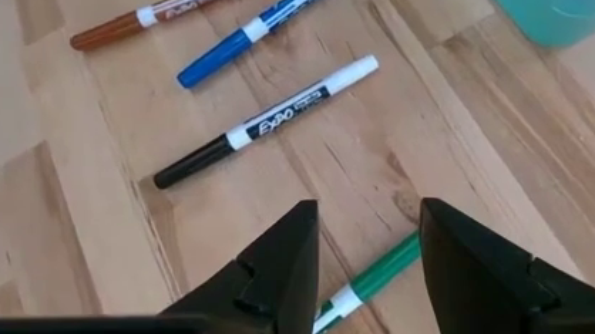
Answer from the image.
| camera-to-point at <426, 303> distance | 21.7 centimeters |
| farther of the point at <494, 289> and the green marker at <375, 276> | The green marker at <375, 276> |
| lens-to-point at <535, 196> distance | 21.3 centimeters |
